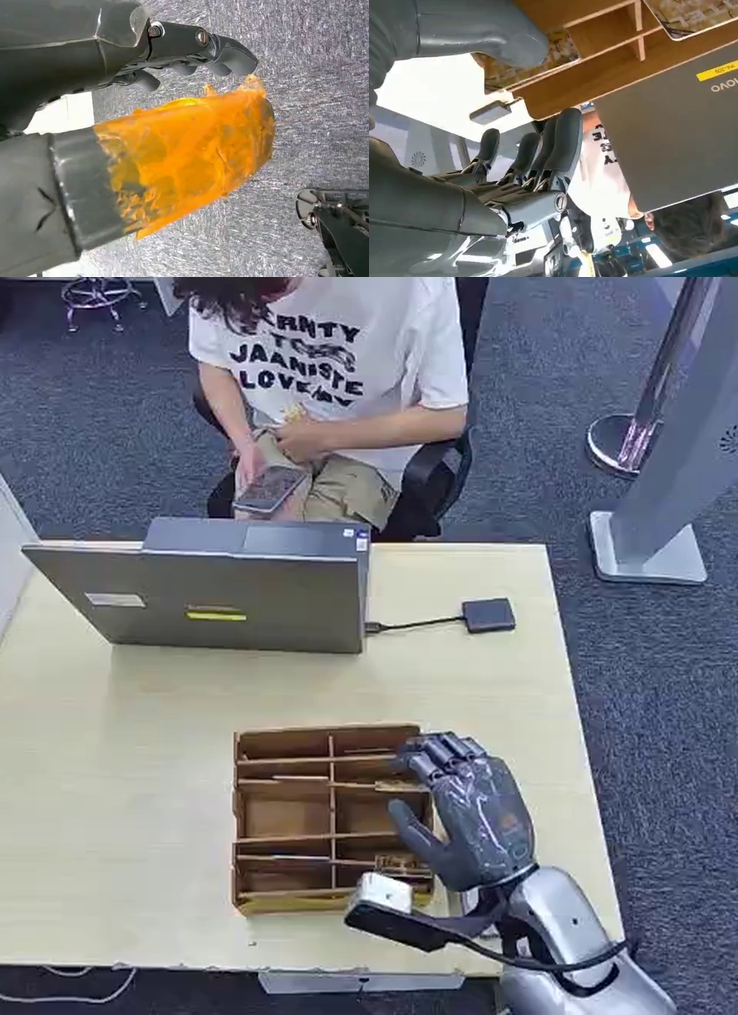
Compare the depth of point column 455, row 65 and the patterned card @ column 554, row 55. Which is farther?
1: the patterned card @ column 554, row 55 2: point column 455, row 65
Answer:
2
Does point column 579, row 229 or point column 730, row 87 sit farther from the camera?
1: point column 730, row 87 2: point column 579, row 229
Answer:
2
Is point column 639, row 58 more remote from the camera than point column 641, row 147?
1: No 2: Yes
Answer:
1
Of point column 551, row 69 and point column 617, row 85, which lies nearer to the camera?
1: point column 617, row 85 2: point column 551, row 69
Answer:
2
Can you measure the patterned card @ column 554, row 55 to point column 730, row 87?
1: 0.302 meters 2: 0.137 meters
Answer:
1
